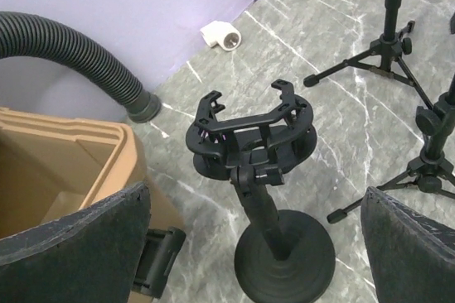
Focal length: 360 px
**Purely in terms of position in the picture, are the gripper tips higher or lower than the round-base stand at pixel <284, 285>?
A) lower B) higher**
B

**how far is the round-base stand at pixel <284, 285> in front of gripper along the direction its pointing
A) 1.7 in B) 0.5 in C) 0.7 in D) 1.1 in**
A

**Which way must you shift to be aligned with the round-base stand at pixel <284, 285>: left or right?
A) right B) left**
A

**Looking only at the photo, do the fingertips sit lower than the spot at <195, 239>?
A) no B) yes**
A

